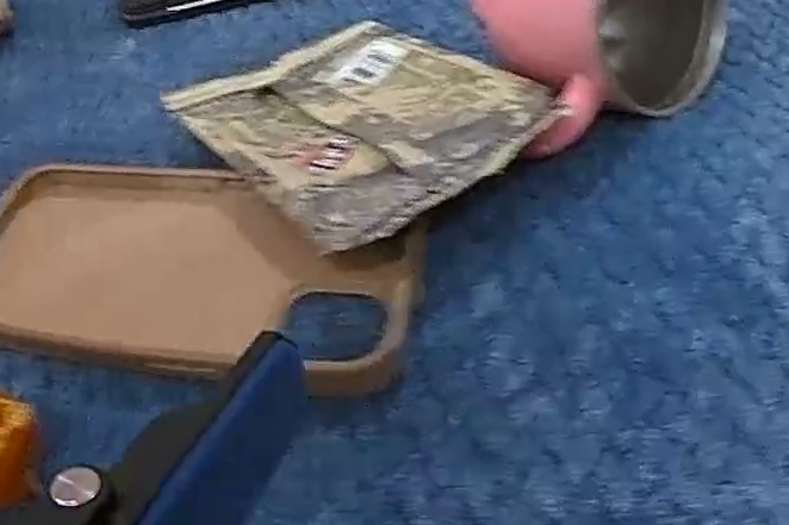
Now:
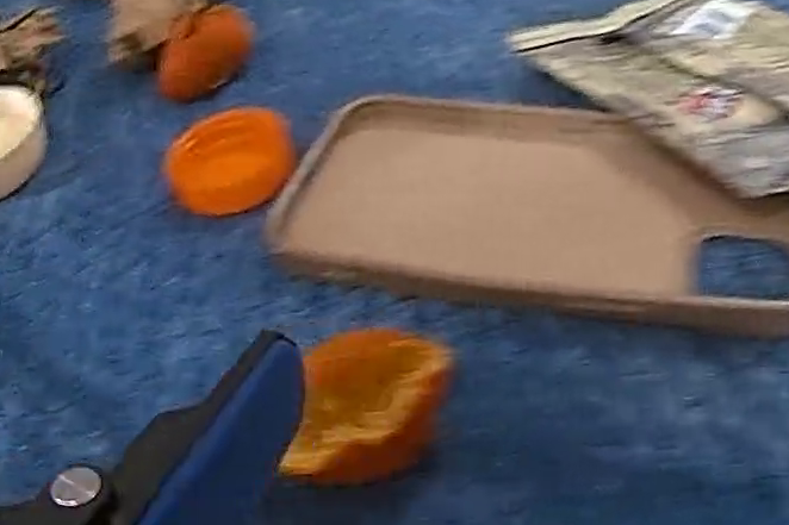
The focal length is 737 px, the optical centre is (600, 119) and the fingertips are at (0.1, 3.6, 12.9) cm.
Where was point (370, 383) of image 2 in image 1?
out of view
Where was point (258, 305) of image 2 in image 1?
out of view
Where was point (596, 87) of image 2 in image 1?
[223, 145]
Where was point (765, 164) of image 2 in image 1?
[350, 218]
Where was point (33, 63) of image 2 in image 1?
out of view
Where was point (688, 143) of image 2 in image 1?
[283, 199]
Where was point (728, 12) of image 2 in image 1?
[387, 52]
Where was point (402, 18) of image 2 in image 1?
[100, 81]
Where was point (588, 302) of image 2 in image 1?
[174, 365]
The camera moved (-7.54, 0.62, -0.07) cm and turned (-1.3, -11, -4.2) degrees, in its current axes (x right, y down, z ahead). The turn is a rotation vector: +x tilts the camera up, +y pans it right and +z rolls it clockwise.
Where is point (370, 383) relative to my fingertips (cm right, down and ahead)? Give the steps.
In image 1: out of view, so can't triangulate
Depth ≈ 13.4 cm
Right of the camera ≈ -4.6 cm
Down from the camera ≈ 5.2 cm
From the fingertips = (right, down, depth) - fingertips = (-4.6, 5.2, 13.4) - (0.1, 3.6, 12.9) = (-4.7, 1.6, 0.5) cm
Would closing now pinch that exact spot? maybe
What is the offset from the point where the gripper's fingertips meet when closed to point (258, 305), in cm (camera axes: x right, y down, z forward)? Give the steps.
In image 1: out of view, so can't triangulate
Depth ≈ 17.0 cm
Right of the camera ≈ -8.8 cm
Down from the camera ≈ 4.8 cm
From the fingertips = (right, down, depth) - fingertips = (-8.8, 4.8, 17.0) - (0.1, 3.6, 12.9) = (-8.9, 1.2, 4.1) cm
Would closing now pinch that exact spot? no
